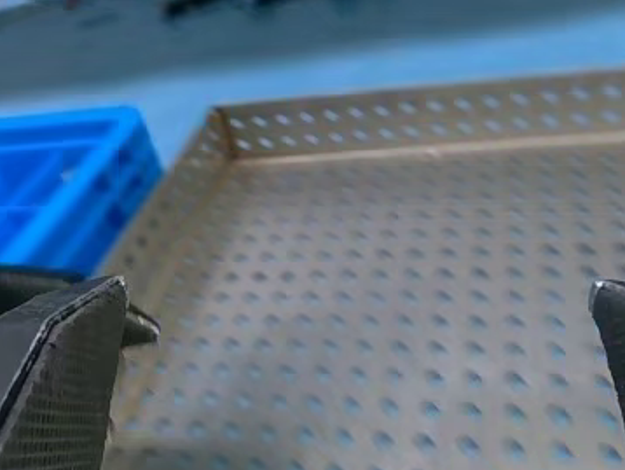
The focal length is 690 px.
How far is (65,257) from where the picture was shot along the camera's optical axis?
30.3 centimetres

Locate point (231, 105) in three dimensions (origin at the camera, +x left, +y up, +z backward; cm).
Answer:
(4.9, 7.8, -41.9)

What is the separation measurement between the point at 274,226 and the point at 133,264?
7.8 centimetres

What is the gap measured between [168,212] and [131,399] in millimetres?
117

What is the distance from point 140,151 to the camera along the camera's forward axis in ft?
1.219

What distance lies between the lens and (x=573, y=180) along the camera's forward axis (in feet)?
1.134

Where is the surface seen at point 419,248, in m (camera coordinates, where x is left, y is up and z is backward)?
(-0.051, -0.007, -0.329)

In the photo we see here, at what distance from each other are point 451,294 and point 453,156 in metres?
0.112

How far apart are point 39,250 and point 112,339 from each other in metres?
0.214

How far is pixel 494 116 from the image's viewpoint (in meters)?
0.383

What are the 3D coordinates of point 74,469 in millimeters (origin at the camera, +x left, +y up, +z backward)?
(27, -27, -78)

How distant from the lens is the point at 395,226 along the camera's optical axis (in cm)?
34.6

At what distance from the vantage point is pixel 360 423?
254 millimetres

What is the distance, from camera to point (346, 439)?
0.817 feet

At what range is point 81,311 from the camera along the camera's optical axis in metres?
0.084

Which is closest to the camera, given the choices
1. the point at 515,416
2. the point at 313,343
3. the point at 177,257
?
the point at 515,416

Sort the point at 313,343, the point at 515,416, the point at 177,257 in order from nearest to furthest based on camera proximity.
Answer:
the point at 515,416 → the point at 313,343 → the point at 177,257

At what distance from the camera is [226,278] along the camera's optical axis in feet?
1.111

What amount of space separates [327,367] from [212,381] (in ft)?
0.159

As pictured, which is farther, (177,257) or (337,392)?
(177,257)

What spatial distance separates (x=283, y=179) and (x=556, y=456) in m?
0.224

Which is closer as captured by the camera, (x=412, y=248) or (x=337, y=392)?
(x=337, y=392)
